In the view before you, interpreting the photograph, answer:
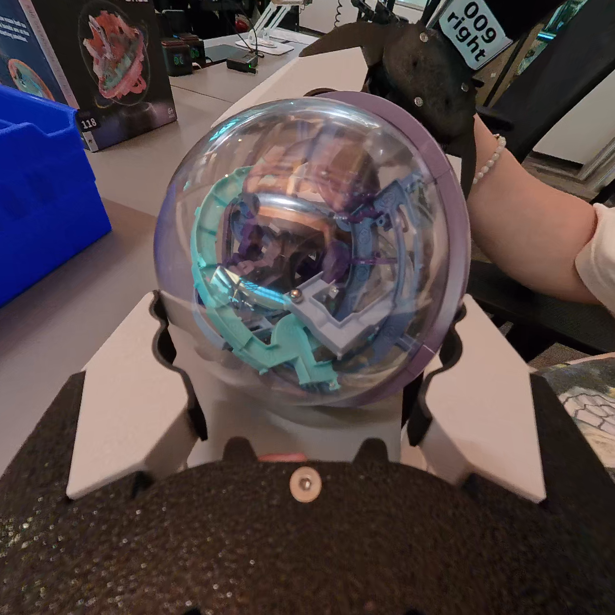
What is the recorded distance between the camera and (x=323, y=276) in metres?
0.098

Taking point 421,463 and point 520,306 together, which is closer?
point 421,463

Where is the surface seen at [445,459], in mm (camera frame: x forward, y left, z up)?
(62, -33, -37)

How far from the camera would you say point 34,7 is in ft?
0.820

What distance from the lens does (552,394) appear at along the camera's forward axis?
7.3 centimetres

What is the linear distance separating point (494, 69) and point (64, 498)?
202.8 centimetres

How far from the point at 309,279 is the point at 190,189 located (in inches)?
2.39

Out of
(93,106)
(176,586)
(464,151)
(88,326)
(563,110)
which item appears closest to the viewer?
(176,586)

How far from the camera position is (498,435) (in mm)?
63

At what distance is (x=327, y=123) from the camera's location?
3.97 inches

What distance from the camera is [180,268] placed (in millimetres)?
104

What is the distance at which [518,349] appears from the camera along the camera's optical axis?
0.390m

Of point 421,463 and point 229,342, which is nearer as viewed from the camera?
point 229,342

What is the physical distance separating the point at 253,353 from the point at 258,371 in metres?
0.010

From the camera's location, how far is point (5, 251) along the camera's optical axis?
0.184 metres

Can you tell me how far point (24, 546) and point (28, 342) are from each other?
0.205 metres

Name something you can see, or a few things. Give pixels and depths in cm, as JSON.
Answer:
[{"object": "maze ball", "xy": [309, 246], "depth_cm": 9.8}, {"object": "blue bin", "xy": [40, 199], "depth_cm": 19.1}, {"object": "small steel ball", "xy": [294, 294], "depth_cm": 9.5}]

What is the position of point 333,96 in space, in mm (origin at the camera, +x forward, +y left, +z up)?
(113, -12, 92)
